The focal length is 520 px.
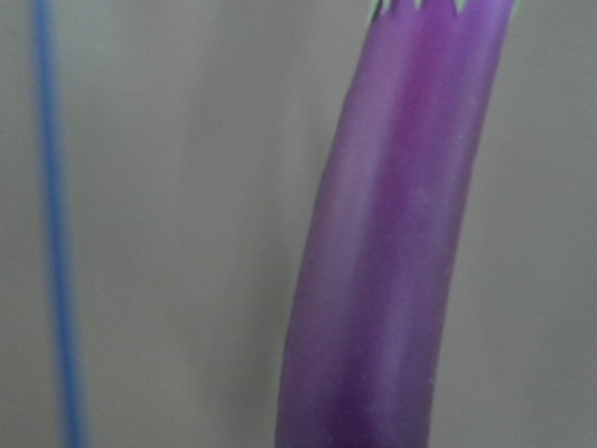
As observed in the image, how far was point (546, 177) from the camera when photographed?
235mm

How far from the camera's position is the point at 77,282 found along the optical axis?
251mm

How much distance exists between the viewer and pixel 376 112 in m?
0.132

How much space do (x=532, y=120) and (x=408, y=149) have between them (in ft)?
0.456

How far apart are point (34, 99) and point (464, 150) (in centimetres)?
22.0

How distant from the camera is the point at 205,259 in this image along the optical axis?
0.810ft

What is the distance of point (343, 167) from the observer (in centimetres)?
13.7

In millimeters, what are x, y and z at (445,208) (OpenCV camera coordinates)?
(37, -4, 130)

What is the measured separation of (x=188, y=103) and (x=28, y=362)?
5.72 inches

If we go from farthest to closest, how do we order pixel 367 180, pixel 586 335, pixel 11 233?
pixel 11 233 → pixel 586 335 → pixel 367 180

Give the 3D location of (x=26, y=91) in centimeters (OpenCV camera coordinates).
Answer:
(-13.5, -6.6, 26.2)

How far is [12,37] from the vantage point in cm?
26.4

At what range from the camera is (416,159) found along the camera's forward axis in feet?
0.419

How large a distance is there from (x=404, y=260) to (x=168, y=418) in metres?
0.165

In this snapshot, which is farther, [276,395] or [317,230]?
[276,395]

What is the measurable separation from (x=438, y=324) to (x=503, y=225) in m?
0.118

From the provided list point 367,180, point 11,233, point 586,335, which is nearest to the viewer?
point 367,180

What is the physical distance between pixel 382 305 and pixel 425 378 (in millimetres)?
23

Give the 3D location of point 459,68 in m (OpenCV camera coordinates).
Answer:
(0.040, -0.038, 0.128)

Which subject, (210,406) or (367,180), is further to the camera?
(210,406)

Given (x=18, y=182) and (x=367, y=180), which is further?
(x=18, y=182)

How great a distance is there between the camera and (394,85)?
0.130 meters

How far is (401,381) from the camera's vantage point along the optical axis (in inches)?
5.02
